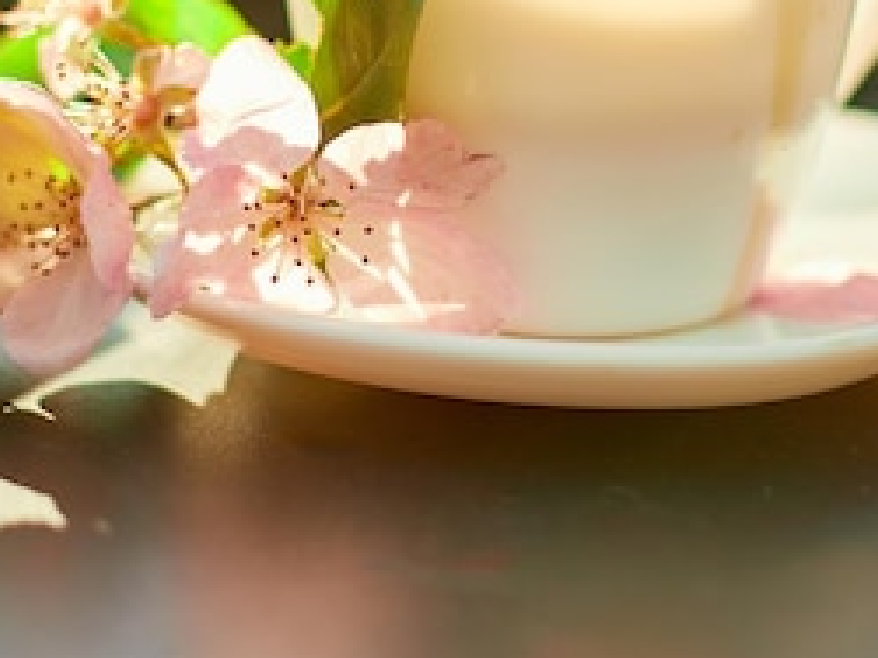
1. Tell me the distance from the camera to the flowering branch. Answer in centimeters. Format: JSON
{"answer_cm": 43.0}
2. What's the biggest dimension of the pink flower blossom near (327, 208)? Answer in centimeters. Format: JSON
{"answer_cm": 4.2}
